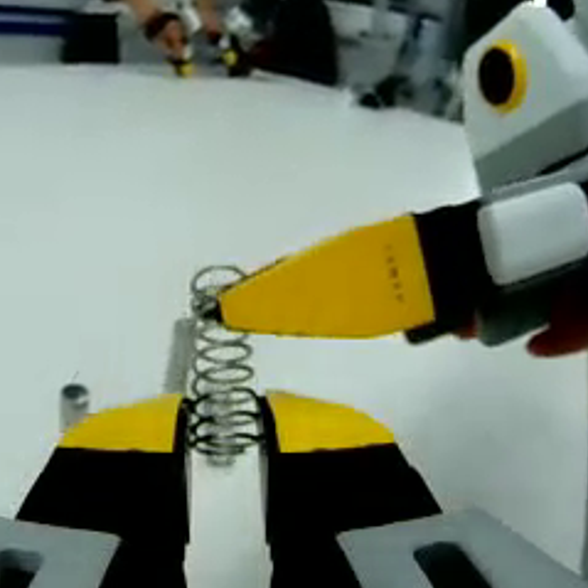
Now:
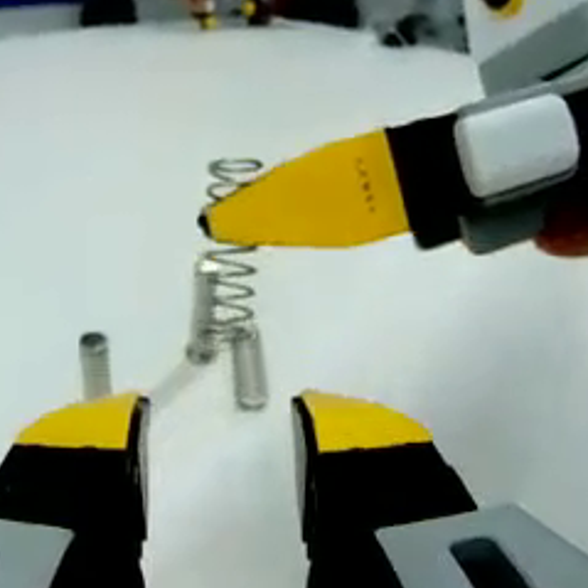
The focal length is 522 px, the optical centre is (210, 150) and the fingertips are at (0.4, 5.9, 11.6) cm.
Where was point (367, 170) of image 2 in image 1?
[395, 257]
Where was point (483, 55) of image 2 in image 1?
[483, 148]
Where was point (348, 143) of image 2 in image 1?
[376, 229]
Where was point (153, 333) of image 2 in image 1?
[130, 385]
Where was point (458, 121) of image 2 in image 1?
[482, 209]
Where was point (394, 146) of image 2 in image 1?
[421, 232]
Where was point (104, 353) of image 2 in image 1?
[85, 405]
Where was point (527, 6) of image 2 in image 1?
[528, 101]
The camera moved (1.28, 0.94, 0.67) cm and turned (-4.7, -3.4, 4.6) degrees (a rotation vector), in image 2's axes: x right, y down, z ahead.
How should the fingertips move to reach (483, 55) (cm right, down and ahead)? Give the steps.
Match in image 1: (483, 148)
Lens distortion: too large to triangulate
Estimated depth ≈ 18.8 cm
Right of the camera ≈ 11.0 cm
Down from the camera ≈ -3.8 cm
From the fingertips = (right, down, depth) - fingertips = (11.0, -3.8, 18.8) - (0.4, 5.9, 11.6) = (10.6, -9.7, 7.2) cm
Is that point where the fingertips would close? no
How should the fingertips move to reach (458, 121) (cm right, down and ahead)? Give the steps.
Match in image 1: (482, 209)
Lens distortion: too large to triangulate
Estimated depth ≈ 12.1 cm
Right of the camera ≈ 6.3 cm
Down from the camera ≈ -0.7 cm
From the fingertips = (right, down, depth) - fingertips = (6.3, -0.7, 12.1) - (0.4, 5.9, 11.6) = (5.9, -6.6, 0.5) cm
Is that point where the fingertips would close? no
